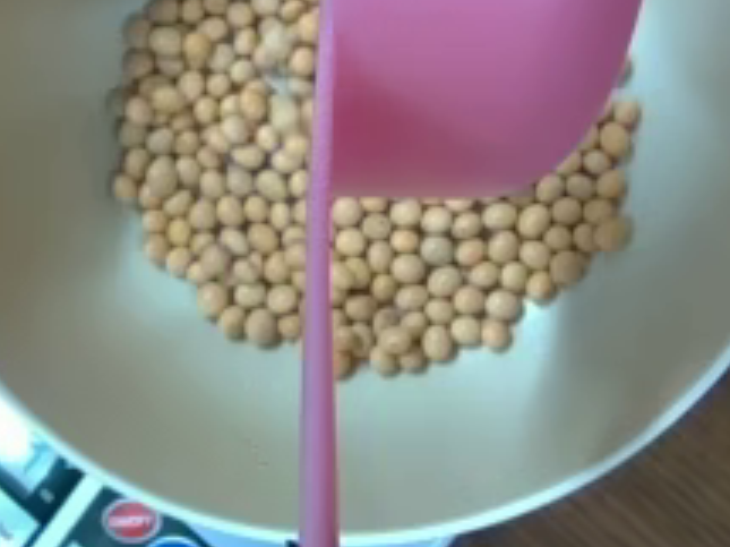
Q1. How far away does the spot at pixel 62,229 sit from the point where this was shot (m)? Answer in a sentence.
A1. From where the picture was taken, the spot at pixel 62,229 is about 0.239 meters away.

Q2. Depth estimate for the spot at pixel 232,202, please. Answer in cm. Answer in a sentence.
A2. From where the picture was taken, the spot at pixel 232,202 is about 24.7 centimeters away.

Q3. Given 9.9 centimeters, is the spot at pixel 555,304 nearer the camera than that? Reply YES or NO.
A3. NO.

